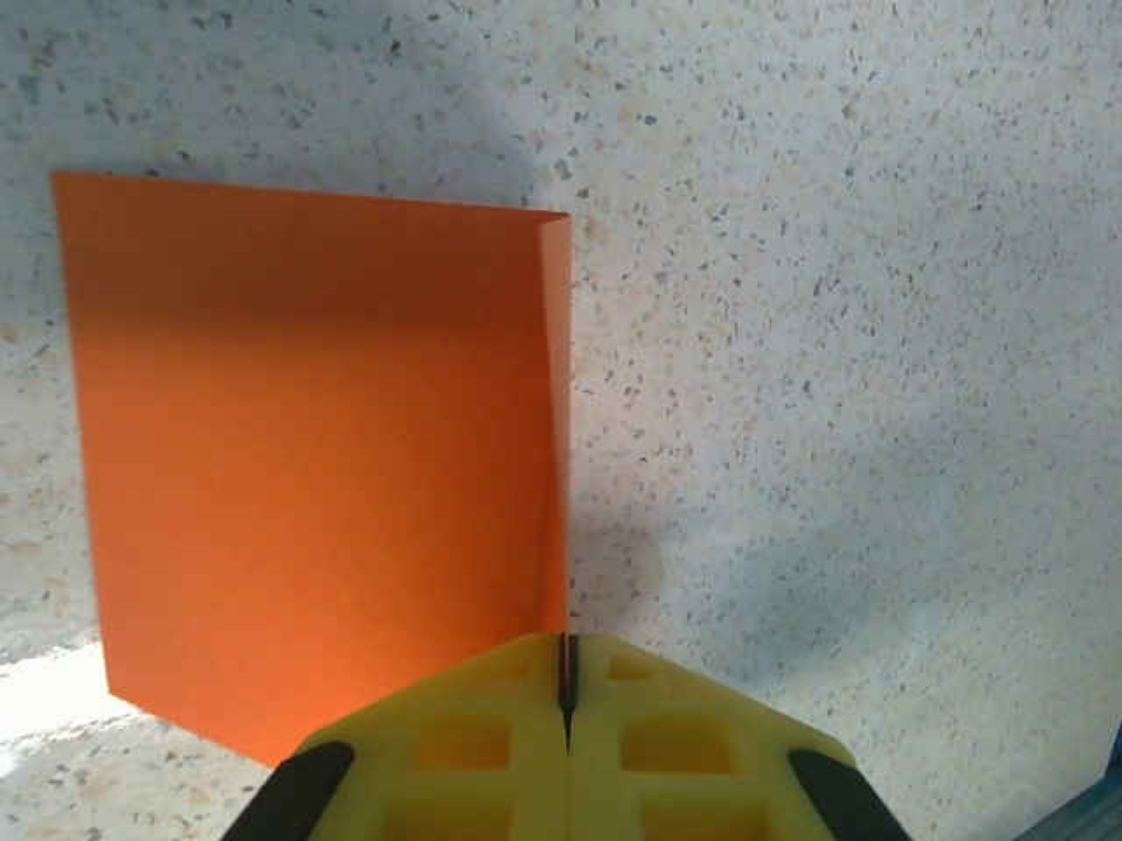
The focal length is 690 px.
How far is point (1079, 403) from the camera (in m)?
0.33
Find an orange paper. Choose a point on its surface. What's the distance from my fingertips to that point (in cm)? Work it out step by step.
Where the fingertips would meet: at (570, 670), depth ≈ 9.3 cm
Orange paper: at (325, 377), depth ≈ 14.0 cm
Forward = object depth - fingertip depth = 14.0 - 9.3 = 4.7 cm
Right of the fingertips ≈ -5.0 cm
Down from the fingertips ≈ -4.3 cm
Straight-line distance = √(forward² + right² + down²) = √(4.7² + (-5.0)² + (-4.3)²) = 8.1 cm
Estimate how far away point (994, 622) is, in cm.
33.7
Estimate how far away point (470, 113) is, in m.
0.15
